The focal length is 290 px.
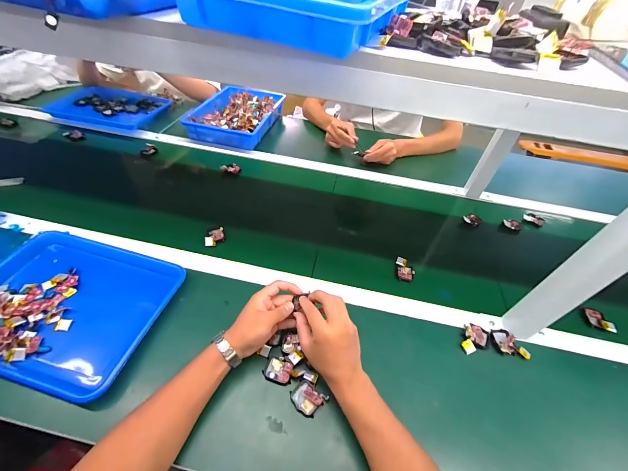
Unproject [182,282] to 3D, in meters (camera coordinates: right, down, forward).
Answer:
(-0.247, 0.088, 0.538)

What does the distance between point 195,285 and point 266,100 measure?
775 millimetres

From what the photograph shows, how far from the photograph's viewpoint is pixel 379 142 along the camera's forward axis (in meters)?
0.883

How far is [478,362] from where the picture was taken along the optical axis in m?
0.503

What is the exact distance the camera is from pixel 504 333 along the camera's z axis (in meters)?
0.531

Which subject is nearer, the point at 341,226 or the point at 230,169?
the point at 230,169

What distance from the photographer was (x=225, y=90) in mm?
1080

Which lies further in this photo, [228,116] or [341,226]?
[341,226]

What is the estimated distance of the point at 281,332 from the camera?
0.503 meters

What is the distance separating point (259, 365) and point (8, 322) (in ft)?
1.349

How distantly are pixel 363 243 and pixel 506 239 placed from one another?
0.690 meters

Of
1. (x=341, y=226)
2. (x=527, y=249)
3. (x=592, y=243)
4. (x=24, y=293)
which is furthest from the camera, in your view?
(x=341, y=226)

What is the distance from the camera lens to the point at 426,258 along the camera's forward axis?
105.2 cm

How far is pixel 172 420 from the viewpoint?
371mm

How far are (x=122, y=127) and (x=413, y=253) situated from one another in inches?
45.76

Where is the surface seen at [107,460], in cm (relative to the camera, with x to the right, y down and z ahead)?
(-23.6, 25.8, 32.7)

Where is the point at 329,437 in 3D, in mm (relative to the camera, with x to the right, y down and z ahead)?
(22, 289, 410)

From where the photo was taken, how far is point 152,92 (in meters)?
1.112

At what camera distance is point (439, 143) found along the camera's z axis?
0.948m

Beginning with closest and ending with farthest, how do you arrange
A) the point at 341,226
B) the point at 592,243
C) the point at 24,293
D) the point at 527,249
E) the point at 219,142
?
the point at 592,243 → the point at 24,293 → the point at 527,249 → the point at 219,142 → the point at 341,226

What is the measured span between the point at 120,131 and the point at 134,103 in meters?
0.196

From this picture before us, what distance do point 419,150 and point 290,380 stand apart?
31.60 inches
